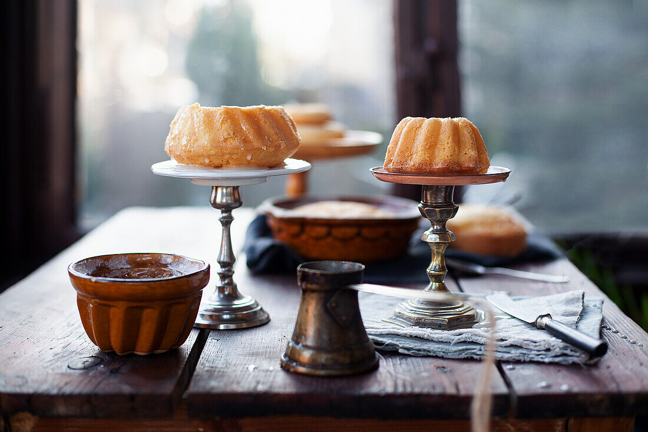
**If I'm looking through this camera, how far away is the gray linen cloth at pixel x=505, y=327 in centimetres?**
101cm.

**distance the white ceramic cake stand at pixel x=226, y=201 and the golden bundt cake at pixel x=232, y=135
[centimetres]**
9cm.

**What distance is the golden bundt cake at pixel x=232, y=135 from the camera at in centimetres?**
102cm.

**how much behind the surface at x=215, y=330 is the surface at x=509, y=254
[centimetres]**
31cm.

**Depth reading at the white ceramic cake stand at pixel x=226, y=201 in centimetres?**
107cm.

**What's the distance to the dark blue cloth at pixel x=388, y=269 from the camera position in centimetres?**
129cm.

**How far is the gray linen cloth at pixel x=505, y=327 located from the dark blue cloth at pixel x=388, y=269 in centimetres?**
30cm.

